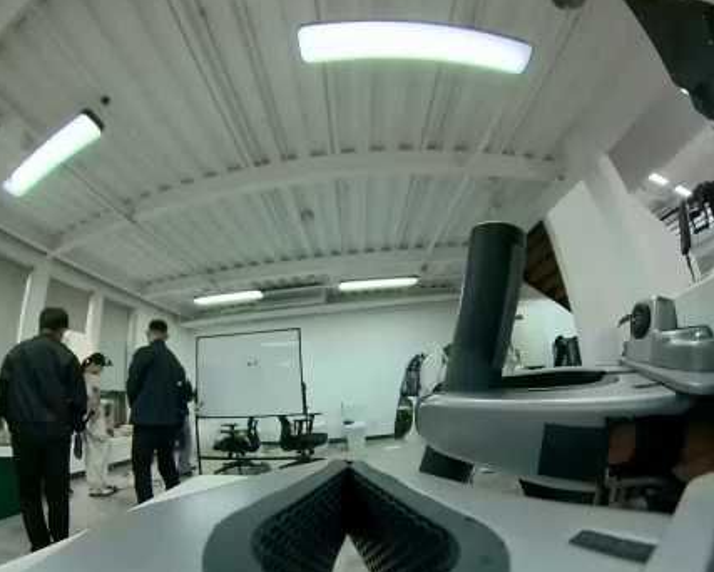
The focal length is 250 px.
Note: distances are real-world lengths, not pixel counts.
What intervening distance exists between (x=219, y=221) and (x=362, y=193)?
60.08 inches

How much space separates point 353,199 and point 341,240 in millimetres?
757

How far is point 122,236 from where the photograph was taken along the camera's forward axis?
7.582 feet

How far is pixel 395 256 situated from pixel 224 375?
2633mm

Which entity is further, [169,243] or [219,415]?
[169,243]

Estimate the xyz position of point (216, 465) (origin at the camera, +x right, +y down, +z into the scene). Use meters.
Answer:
(-1.873, 2.309, 2.510)

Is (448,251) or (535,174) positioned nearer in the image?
(535,174)

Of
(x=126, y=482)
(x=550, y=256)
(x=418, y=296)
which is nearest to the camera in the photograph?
(x=126, y=482)

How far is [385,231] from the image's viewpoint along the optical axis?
3.176 metres

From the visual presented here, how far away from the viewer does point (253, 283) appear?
4.105m

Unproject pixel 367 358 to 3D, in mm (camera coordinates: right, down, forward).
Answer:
(190, 1315, 4454)

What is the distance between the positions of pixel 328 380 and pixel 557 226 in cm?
405.3

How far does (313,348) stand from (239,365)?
221.7 cm

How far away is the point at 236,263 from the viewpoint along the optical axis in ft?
11.227

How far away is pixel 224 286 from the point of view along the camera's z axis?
3898mm

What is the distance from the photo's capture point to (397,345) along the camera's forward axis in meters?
4.546

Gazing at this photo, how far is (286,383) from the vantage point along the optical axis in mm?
2309

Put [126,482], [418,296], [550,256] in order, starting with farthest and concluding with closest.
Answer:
1. [418,296]
2. [550,256]
3. [126,482]

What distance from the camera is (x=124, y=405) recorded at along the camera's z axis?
2748 mm

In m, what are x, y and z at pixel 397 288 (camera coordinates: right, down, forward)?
(0.734, 0.037, 4.640)

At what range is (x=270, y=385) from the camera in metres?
2.289

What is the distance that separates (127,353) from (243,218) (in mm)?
2971

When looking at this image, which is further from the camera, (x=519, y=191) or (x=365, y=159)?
(x=519, y=191)
